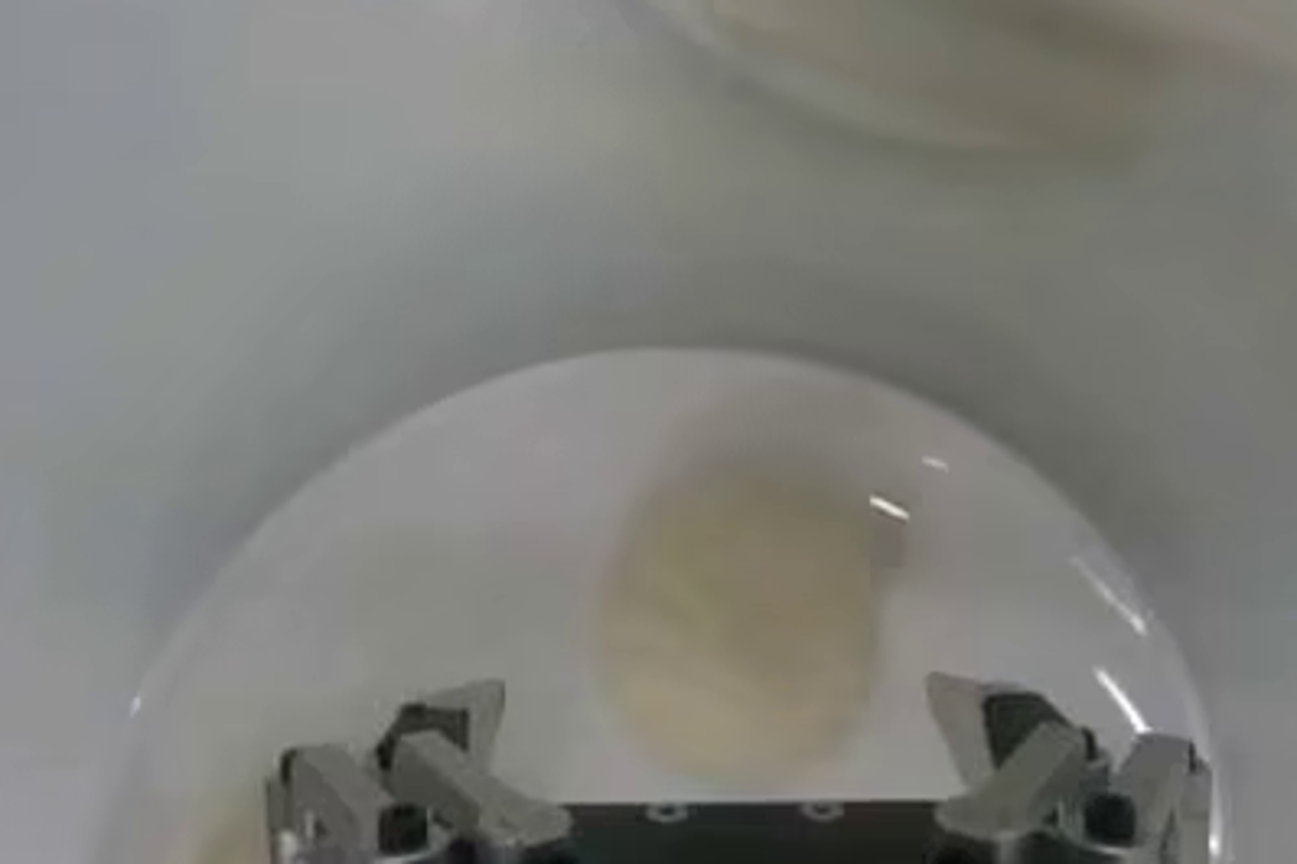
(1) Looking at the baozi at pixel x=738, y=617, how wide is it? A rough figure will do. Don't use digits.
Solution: Seventy-nine millimetres.
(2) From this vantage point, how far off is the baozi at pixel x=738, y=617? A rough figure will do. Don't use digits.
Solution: Three hundred one millimetres.
